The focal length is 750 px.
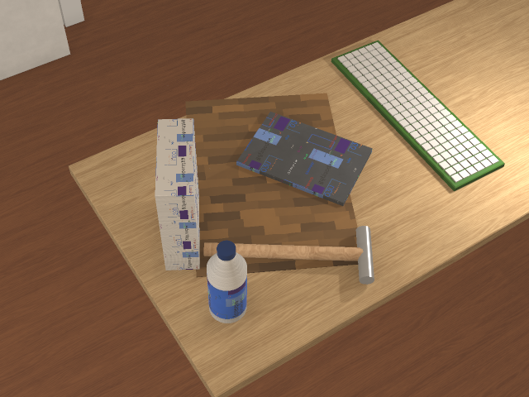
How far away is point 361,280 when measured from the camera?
1.33 m

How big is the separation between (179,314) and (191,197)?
0.23 meters

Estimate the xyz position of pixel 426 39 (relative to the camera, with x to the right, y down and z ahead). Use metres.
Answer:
(0.380, -0.374, 1.765)

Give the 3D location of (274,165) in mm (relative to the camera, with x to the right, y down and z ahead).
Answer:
(21, -67, 1499)

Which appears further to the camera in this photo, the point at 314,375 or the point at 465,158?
the point at 314,375

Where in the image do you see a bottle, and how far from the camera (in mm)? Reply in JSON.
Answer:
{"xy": [227, 284], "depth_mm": 1191}

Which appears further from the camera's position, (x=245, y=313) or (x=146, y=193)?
(x=146, y=193)

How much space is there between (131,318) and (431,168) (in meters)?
1.00

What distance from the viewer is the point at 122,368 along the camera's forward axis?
2.01 meters

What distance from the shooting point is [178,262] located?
52.46 inches

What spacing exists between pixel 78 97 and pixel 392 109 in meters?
1.40

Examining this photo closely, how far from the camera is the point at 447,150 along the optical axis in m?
1.53

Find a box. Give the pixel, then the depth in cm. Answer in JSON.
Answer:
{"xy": [178, 193], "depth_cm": 118.4}

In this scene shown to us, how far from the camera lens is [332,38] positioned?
2.86m

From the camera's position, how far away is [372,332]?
6.865 ft

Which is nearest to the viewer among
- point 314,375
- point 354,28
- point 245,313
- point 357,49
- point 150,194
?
point 245,313

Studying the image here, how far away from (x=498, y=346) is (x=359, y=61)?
36.21 inches

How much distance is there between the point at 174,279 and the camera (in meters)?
1.34

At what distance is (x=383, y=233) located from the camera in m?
1.42
